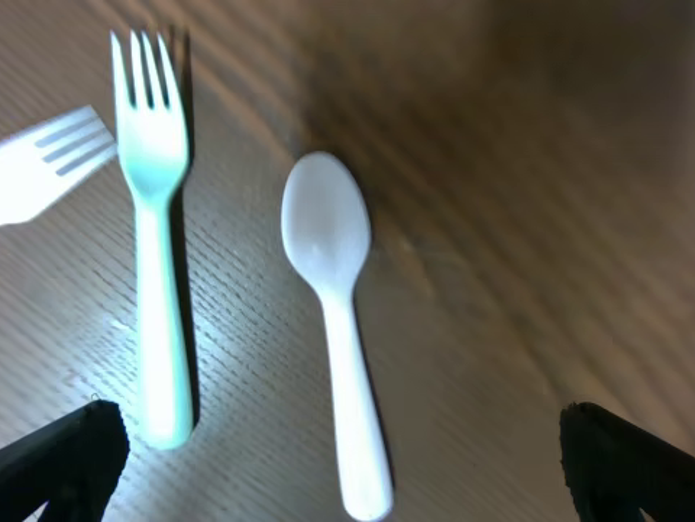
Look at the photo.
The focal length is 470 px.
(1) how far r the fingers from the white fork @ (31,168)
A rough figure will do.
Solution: 15 centimetres.
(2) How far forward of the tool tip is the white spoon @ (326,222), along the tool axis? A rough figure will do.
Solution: 10 centimetres.
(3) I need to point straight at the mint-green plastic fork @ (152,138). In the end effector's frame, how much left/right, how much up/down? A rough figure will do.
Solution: 7 centimetres to the left and 4 centimetres up.
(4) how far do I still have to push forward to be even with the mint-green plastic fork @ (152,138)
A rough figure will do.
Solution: 11 centimetres.
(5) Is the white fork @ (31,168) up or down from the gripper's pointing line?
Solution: Up.
